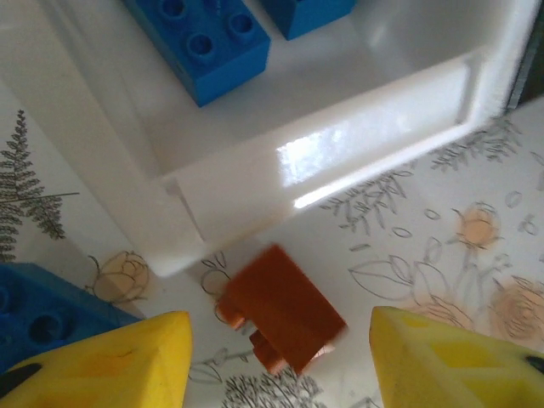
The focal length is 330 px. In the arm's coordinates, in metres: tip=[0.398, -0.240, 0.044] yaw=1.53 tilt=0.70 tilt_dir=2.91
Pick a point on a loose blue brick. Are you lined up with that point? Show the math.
Loose blue brick: pixel (38, 310)
Going straight down, the gripper lands at: (269, 316)
Offset right in the picture ≈ -0.066 m
Offset up in the picture ≈ 0.004 m
Picture right, in the arm's axes = (cos(yaw), sin(yaw)) = (cos(1.53), sin(1.53)) = (0.041, 0.999)
Picture up, in the arm's axes = (-sin(yaw), cos(yaw)) = (-0.999, 0.041)
Move = offset right × picture right + offset up × picture up = -0.066 × (0.041, 0.999) + 0.004 × (-0.999, 0.041) = (-0.007, -0.066) m
New position = tip + move = (0.398, -0.240) + (-0.007, -0.066) = (0.391, -0.306) m
Length of the move = √((-0.007)² + (-0.066)²) = 0.066 m
Lined up (within 0.02 m)? 0.066 ≥ 0.02, so no
